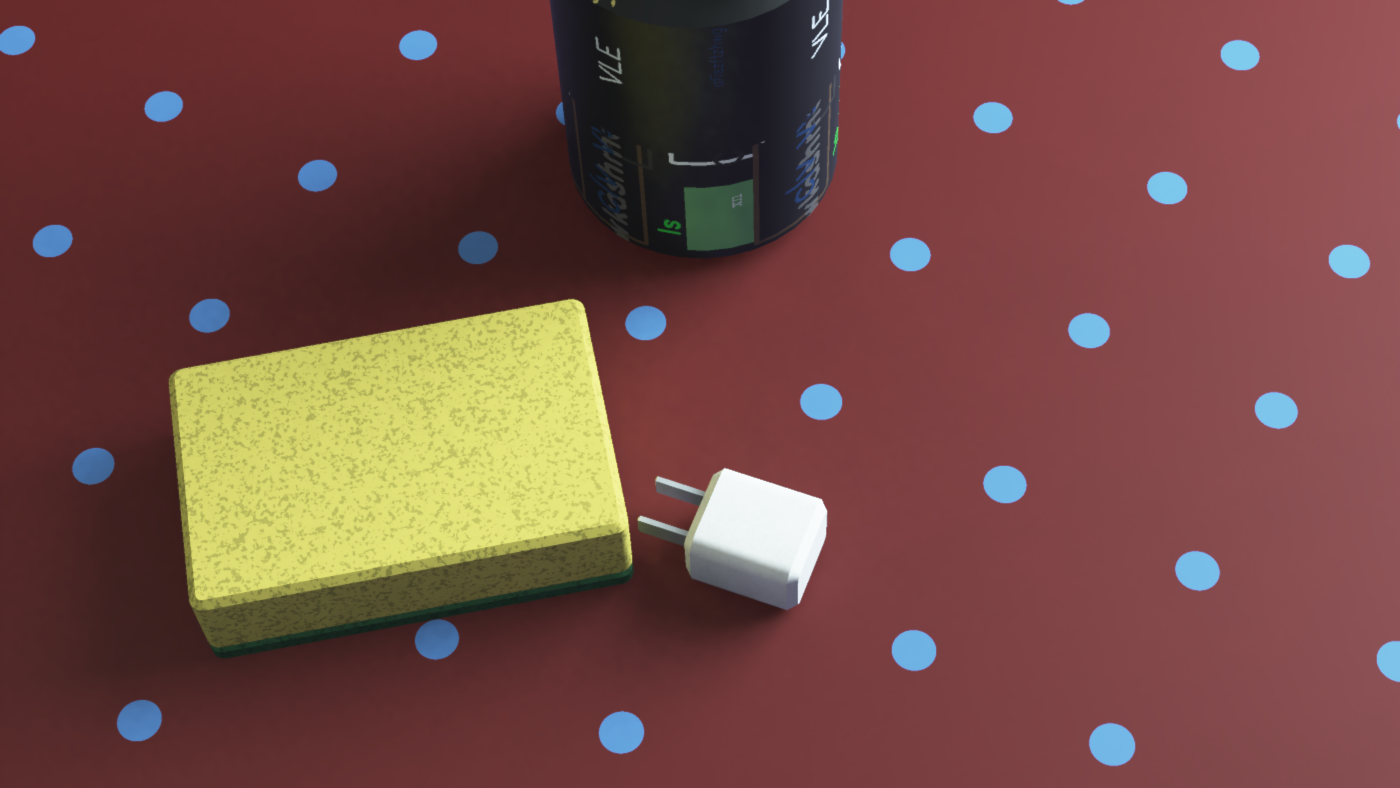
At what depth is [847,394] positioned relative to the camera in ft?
2.172

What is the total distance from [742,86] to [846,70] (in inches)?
4.43

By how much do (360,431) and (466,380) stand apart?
3.1cm

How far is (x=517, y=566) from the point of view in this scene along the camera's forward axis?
0.612 m

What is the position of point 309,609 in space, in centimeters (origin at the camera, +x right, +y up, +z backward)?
(-10.1, -5.5, -61.0)

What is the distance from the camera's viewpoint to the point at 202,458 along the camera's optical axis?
0.620m

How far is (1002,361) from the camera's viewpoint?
0.666 meters

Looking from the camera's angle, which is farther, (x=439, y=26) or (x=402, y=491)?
(x=439, y=26)

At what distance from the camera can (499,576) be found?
615mm

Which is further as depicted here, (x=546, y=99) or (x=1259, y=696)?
(x=546, y=99)

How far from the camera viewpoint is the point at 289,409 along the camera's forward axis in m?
0.627

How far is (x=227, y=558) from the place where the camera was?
1.984 feet

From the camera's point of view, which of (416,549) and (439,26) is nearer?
(416,549)

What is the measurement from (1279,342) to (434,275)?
0.793 ft

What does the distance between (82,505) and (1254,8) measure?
1.247ft

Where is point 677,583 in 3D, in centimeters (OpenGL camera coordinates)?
(-0.6, -5.1, -63.3)

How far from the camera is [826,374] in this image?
2.184ft
